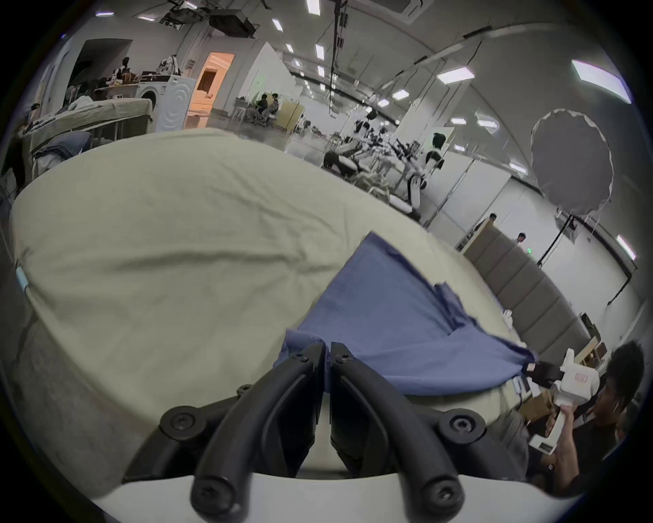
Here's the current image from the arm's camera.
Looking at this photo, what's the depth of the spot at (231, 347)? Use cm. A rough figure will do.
15 centimeters
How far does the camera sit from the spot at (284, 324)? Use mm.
201 millimeters
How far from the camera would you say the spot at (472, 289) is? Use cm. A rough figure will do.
71 centimeters
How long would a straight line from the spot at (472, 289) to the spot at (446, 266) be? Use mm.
176 millimeters
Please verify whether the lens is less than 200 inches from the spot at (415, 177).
Yes
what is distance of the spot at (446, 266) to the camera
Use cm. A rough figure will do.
74 centimeters
